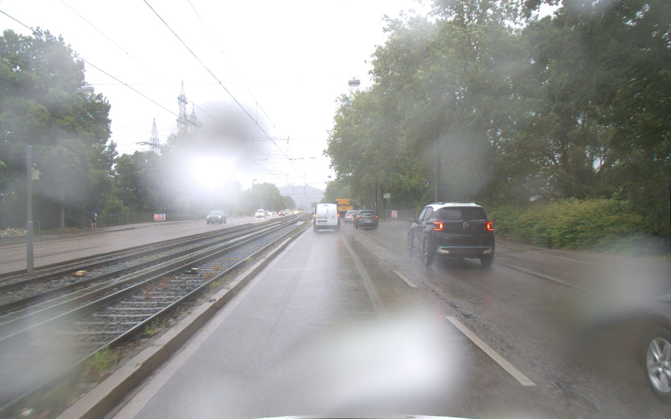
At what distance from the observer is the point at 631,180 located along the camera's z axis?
54.7 feet

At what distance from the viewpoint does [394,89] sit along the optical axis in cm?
4794

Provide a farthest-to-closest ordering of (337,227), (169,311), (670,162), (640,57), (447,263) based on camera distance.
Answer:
(337,227) > (670,162) > (447,263) > (640,57) > (169,311)

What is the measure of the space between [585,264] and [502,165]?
13796 mm

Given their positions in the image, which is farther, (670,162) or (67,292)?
(670,162)

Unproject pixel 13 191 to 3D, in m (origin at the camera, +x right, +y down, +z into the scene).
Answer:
(-24.24, -1.05, 41.78)

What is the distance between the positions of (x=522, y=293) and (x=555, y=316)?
2198 millimetres

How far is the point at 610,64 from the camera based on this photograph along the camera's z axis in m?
11.7

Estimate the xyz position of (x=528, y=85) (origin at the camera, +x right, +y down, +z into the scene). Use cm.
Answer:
(997, -611, 3002)

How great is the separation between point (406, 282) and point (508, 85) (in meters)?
21.8

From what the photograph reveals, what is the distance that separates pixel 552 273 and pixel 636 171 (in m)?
5.81

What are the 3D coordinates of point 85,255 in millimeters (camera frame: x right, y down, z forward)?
(-10141, 1880, 22350)

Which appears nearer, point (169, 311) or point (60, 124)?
point (169, 311)

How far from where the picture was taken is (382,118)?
1931 inches

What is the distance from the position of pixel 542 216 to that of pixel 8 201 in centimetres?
3767

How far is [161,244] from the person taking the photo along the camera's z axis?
1094 inches

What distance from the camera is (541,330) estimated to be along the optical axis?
7.23m

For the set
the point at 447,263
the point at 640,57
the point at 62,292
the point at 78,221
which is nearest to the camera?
the point at 640,57

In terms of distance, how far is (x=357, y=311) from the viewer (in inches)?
332

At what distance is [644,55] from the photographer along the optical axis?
36.9 ft

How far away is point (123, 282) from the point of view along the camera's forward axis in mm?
13153

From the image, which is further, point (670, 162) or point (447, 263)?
point (670, 162)

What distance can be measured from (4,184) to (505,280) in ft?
132
